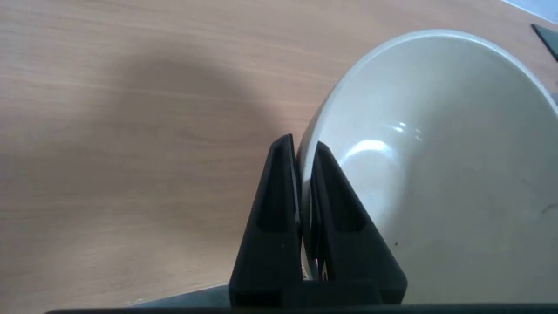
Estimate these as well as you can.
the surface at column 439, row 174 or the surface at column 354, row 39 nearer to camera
The surface at column 439, row 174.
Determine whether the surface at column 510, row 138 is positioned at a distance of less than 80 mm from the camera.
No.
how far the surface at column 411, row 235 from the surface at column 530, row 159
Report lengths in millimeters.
71 mm.
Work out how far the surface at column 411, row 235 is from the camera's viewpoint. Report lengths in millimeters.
164 mm.
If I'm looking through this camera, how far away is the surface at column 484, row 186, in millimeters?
156 mm.
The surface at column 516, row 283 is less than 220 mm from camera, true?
Yes.
